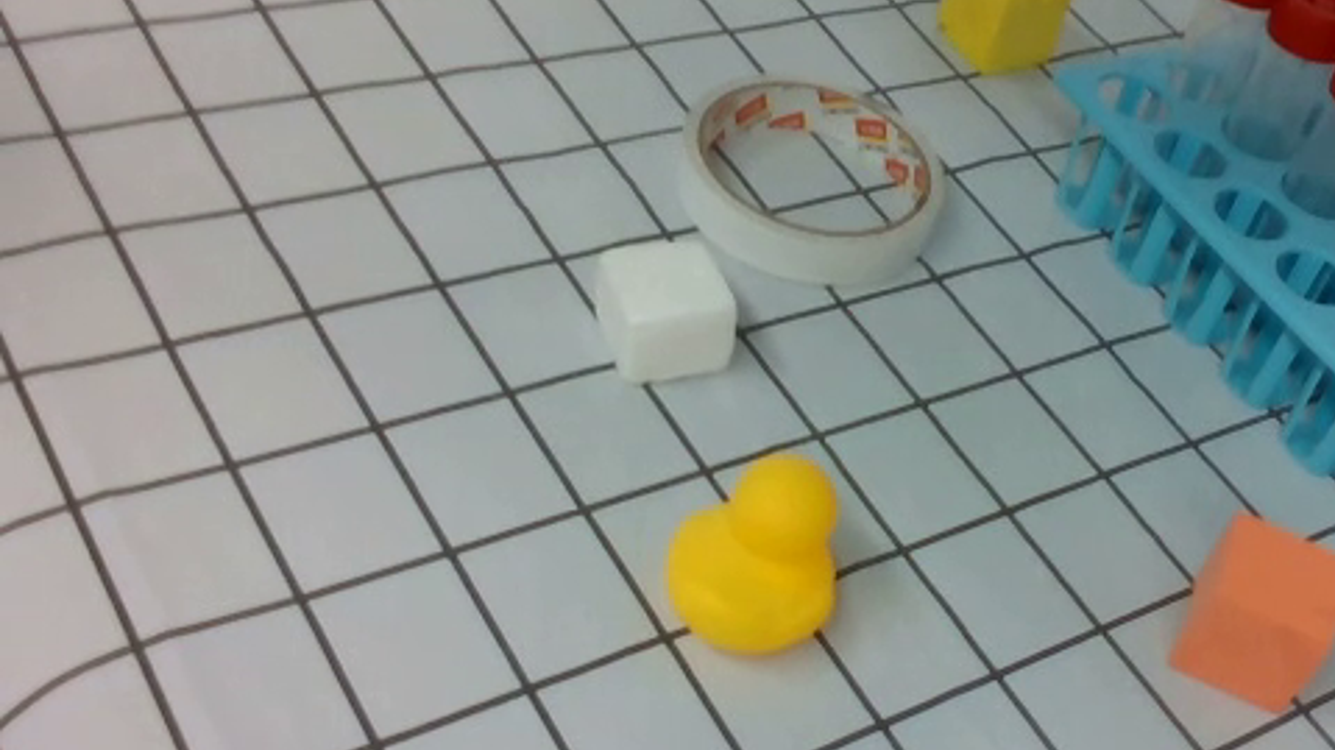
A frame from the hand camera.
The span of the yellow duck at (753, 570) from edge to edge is 4.4 centimeters.
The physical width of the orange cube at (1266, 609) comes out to 3.9 centimeters.
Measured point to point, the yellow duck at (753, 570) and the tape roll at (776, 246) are 15.2 centimeters apart.
